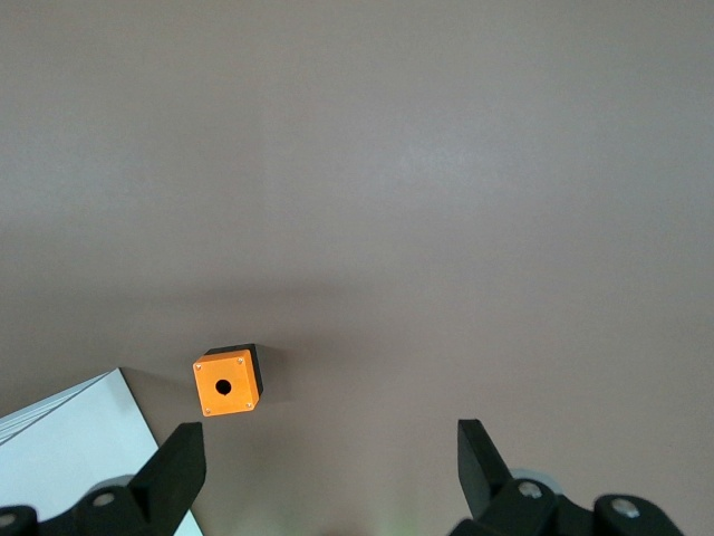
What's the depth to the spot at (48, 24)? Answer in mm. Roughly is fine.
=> 582
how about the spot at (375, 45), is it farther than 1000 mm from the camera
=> no
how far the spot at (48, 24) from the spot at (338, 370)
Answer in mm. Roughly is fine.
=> 626
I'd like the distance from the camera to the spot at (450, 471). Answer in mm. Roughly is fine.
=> 669
